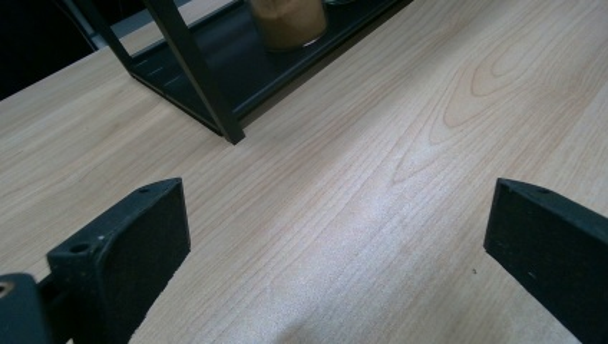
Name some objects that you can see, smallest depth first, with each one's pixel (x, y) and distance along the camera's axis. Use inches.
1. glass jar with brown powder: [281, 25], 8.7 in
2. black metal rack: [217, 69], 9.4 in

